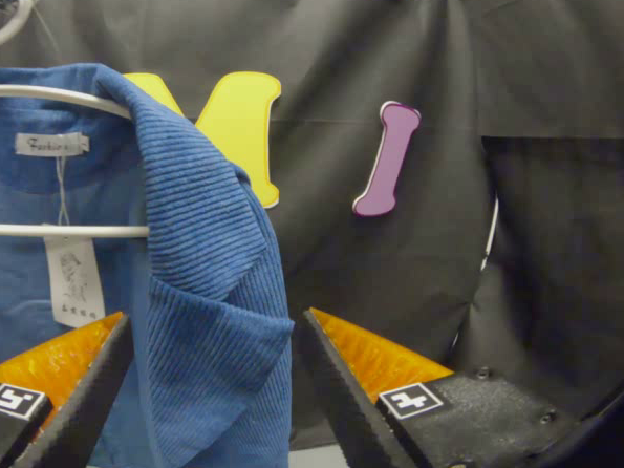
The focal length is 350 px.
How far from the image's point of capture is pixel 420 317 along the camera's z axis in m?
0.917

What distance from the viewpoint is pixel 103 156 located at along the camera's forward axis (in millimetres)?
163

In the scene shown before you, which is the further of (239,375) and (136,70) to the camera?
(136,70)

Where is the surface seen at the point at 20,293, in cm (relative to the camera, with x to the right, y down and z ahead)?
(-19.6, 5.9, 16.7)

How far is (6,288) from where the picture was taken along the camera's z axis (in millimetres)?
158

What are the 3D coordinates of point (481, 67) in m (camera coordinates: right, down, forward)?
(0.519, -0.473, 0.743)

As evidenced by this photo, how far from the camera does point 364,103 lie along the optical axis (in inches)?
26.14

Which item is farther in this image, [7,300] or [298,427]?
[298,427]

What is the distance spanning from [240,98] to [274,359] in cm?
52.5

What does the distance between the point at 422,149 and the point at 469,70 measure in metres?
0.341

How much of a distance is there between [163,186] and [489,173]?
3.182ft

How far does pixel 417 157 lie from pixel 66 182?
0.746 meters

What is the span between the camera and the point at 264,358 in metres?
0.186

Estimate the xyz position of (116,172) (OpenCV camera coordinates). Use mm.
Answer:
(-113, -39, 169)

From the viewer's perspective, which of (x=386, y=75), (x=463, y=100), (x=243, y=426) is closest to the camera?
(x=243, y=426)

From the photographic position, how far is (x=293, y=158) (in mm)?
631

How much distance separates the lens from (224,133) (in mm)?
560

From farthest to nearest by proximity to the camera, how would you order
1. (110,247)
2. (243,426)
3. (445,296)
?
(445,296) > (243,426) > (110,247)

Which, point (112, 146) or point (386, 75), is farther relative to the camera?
point (386, 75)

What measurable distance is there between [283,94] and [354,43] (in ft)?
0.770

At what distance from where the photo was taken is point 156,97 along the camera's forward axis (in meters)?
0.496

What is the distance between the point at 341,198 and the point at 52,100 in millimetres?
599

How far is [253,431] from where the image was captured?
21.6 cm
